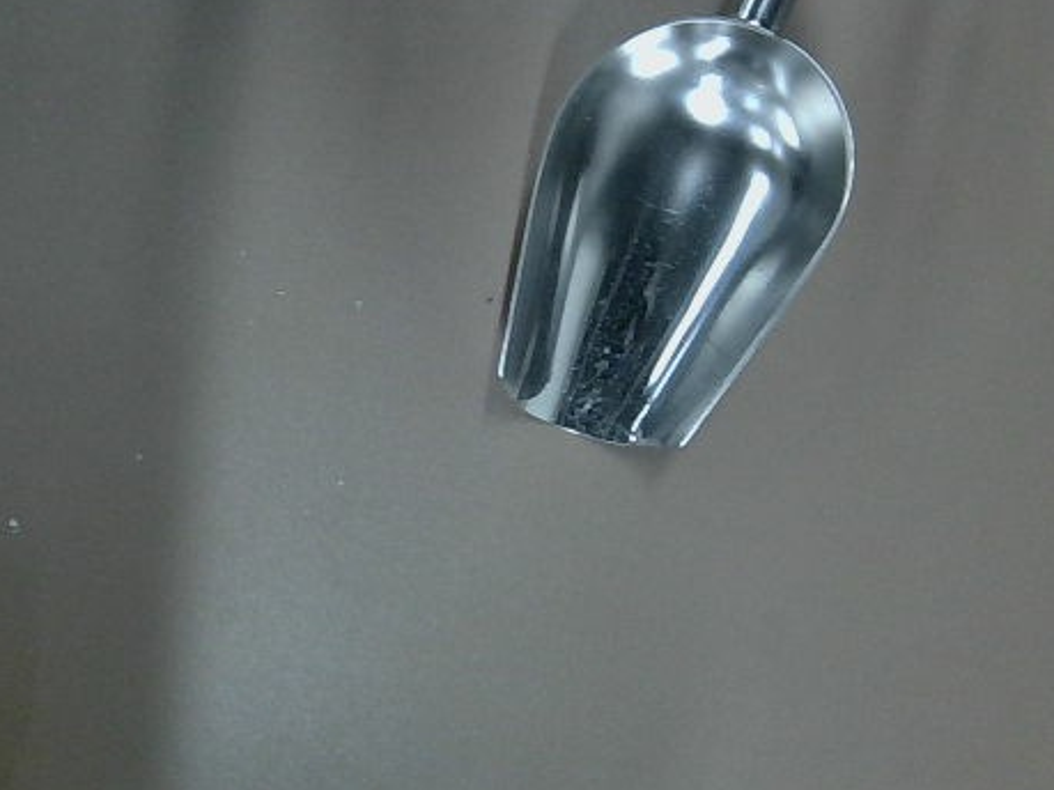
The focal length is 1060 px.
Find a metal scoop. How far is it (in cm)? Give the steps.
Location: (685, 239)
Edges: (631, 38), (851, 184)
Size in the image = sqrt((851 - 631)^2 + (184 - 38)^2) = 264 px
Real size: about 8.5 cm
Distance from the camera = focal length * real size / size in the image = 1060 * 8.5 / 264 = 34.1 cm
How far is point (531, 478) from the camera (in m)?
0.383
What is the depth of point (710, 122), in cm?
33.4
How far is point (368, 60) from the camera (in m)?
0.362
